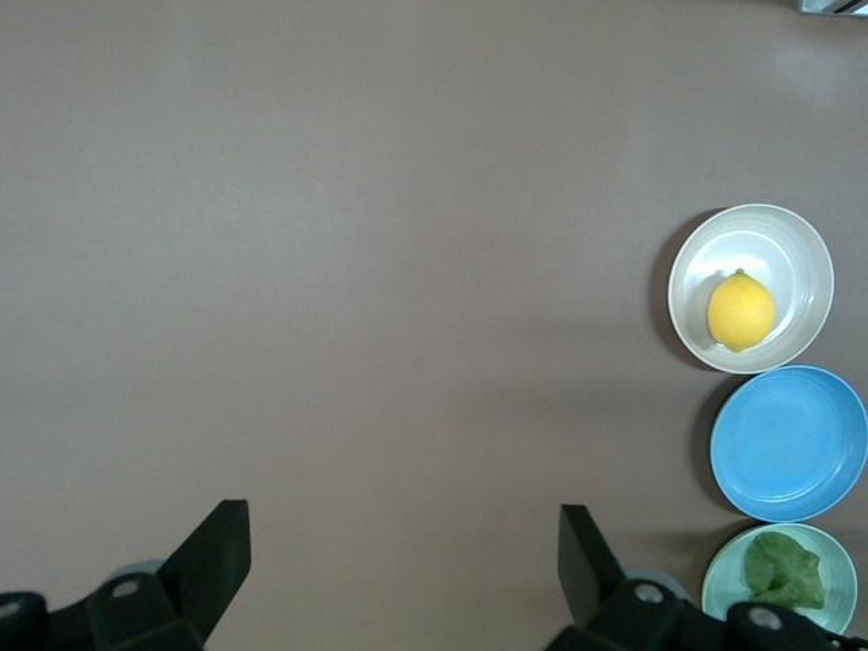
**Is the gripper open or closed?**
It is open.

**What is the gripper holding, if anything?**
The gripper isn't holding anything.

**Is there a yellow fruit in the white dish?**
Yes, there is a yellow fruit in the white dish.

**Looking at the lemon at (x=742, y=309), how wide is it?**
7.6 centimeters wide.

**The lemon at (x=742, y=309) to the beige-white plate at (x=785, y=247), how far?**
Somewhere around 11.7 centimeters.

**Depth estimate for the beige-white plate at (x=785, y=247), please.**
61.6 centimeters or so.

